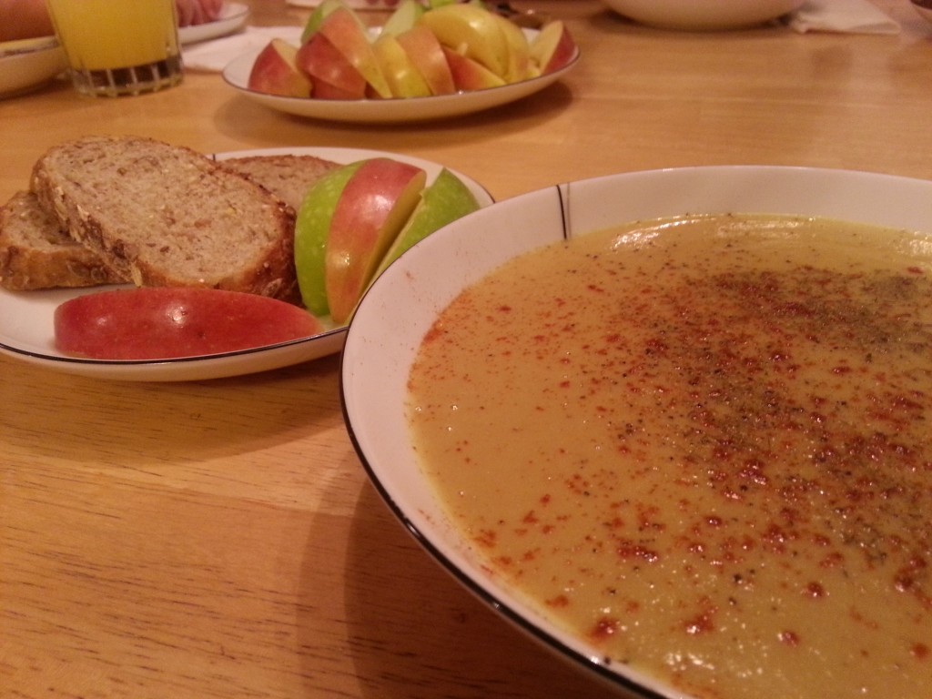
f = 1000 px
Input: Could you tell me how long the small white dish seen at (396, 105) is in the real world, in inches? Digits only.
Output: 6.0
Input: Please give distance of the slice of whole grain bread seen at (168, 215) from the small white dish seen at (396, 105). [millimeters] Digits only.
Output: 133
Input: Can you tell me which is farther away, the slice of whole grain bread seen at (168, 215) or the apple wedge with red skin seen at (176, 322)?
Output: slice of whole grain bread
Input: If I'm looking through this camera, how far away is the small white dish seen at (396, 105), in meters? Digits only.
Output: 0.437
